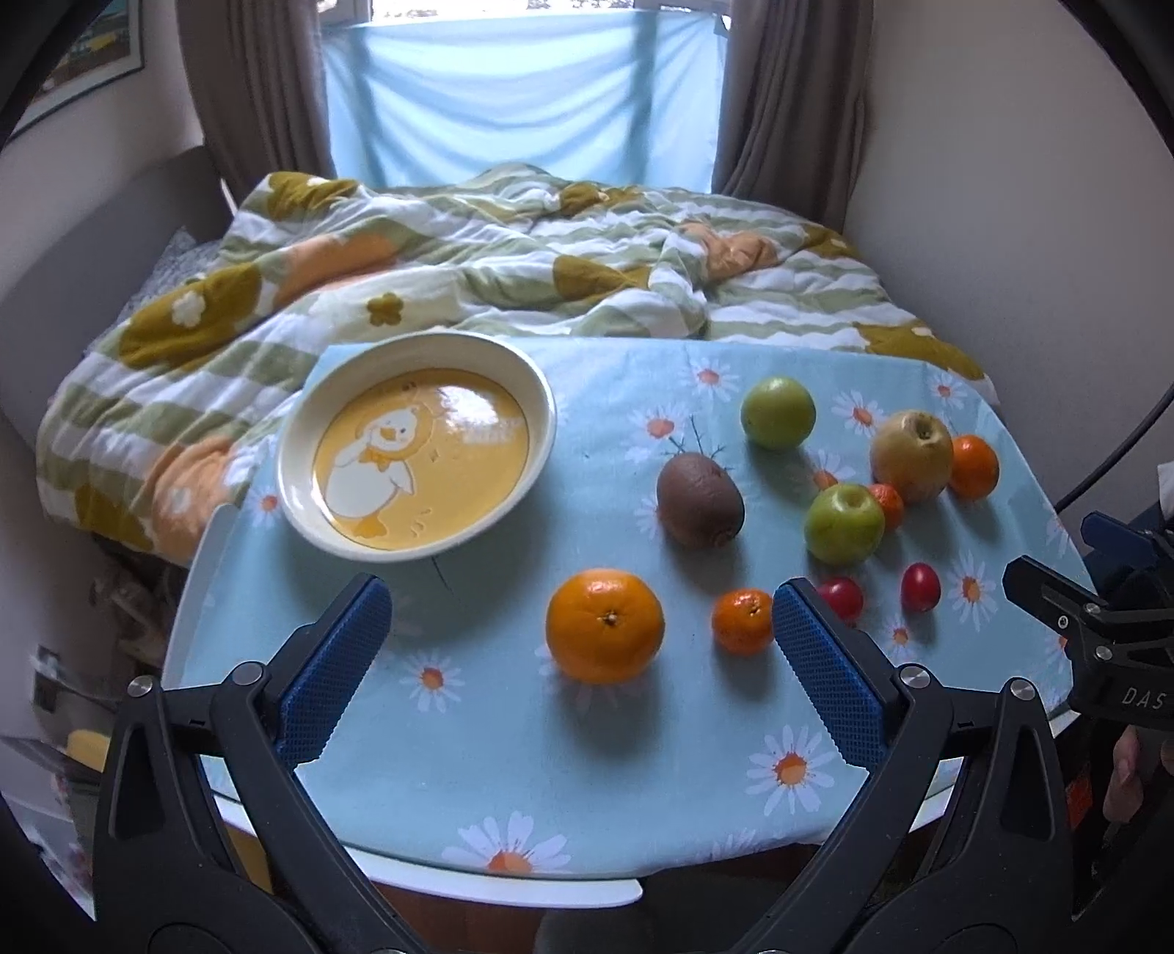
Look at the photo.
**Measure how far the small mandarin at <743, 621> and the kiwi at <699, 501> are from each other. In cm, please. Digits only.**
7.4

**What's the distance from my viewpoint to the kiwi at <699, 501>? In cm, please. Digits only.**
25.3

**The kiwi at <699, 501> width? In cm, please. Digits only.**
5.2

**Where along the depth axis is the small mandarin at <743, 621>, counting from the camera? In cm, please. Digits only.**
21.1

